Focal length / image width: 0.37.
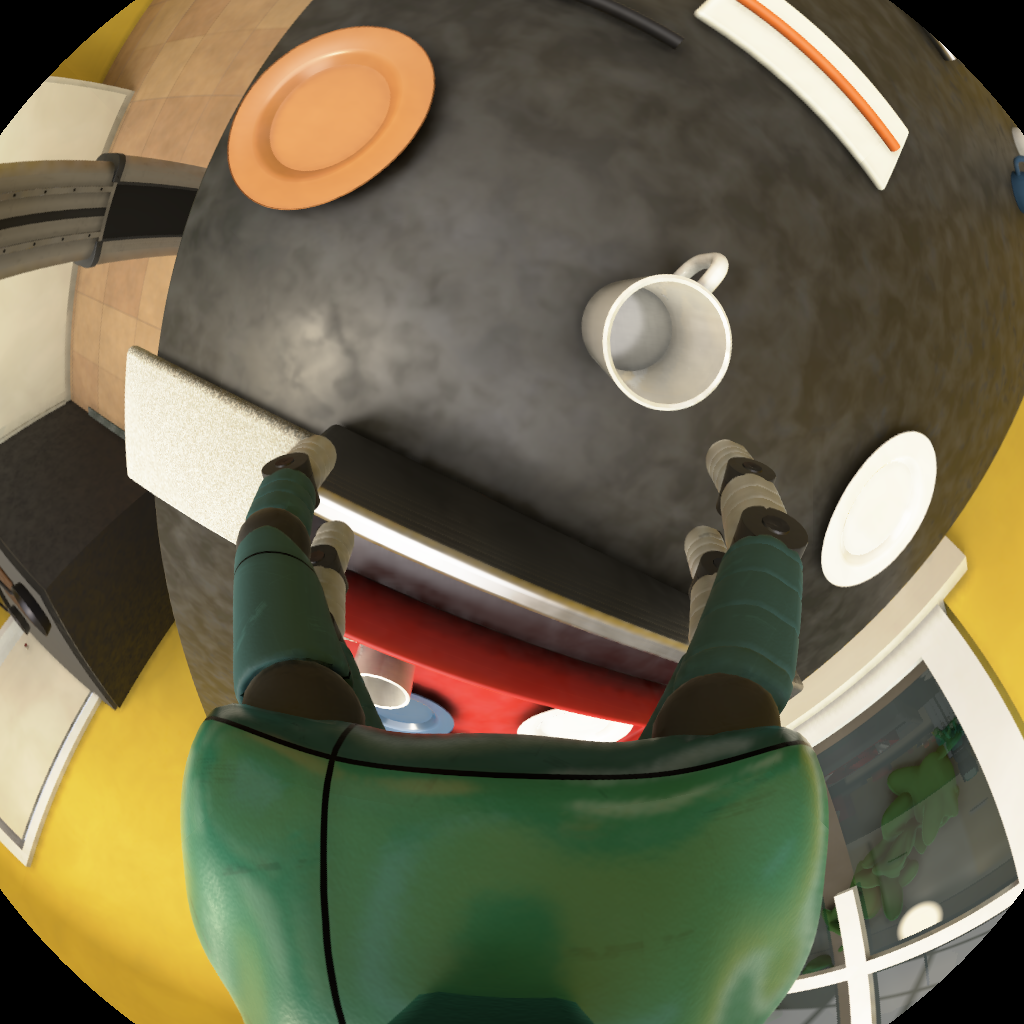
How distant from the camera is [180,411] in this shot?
0.274m

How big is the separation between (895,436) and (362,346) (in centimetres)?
55.4

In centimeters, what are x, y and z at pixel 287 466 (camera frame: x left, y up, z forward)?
(6.7, 1.4, 10.0)

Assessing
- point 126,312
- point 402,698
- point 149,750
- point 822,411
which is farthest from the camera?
point 149,750

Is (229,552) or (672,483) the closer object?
(672,483)

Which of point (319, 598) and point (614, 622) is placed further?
point (614, 622)

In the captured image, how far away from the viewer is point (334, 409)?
30.0 cm

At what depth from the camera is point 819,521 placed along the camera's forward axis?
0.356 meters

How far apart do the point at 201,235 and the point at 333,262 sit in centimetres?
15.6

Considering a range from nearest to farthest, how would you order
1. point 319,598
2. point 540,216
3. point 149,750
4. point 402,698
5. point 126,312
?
point 319,598 → point 540,216 → point 402,698 → point 126,312 → point 149,750

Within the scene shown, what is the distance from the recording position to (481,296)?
0.830 feet

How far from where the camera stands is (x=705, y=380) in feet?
0.670

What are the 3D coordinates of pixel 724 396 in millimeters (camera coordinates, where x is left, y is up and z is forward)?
(-185, 100, 288)

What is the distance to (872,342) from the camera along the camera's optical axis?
0.783 feet

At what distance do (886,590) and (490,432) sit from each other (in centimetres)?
71.2

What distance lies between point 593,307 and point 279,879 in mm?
275

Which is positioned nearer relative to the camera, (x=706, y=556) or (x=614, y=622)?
(x=706, y=556)

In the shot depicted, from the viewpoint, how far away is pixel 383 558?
14.36 inches

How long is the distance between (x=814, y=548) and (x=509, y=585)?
0.399 m

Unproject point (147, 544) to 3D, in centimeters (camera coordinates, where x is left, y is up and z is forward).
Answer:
(176.8, -15.8, 125.8)

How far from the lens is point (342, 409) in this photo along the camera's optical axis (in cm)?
30.1

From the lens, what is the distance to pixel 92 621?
881 millimetres

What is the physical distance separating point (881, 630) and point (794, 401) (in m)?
0.757
